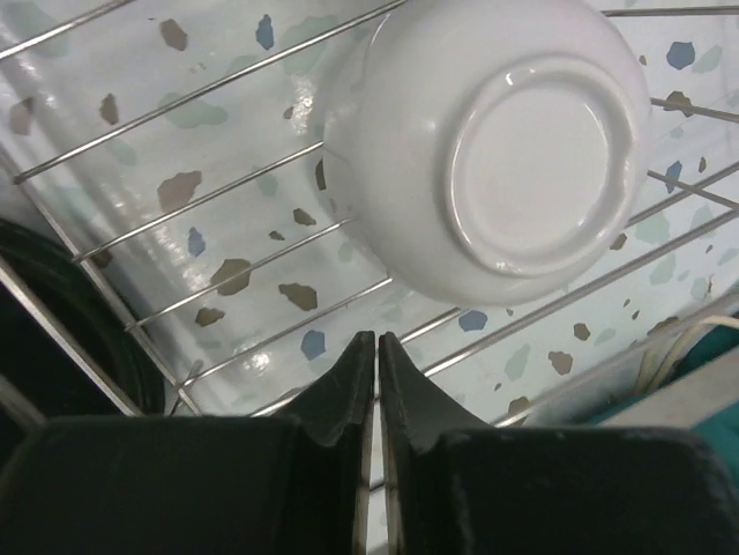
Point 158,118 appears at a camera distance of 168 millimeters.
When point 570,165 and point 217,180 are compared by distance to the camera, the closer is point 570,165.
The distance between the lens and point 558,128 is 123 millimeters.
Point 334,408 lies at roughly 83 millimeters from the camera.
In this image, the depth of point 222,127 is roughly 174 millimeters.
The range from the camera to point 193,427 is 34 millimeters.
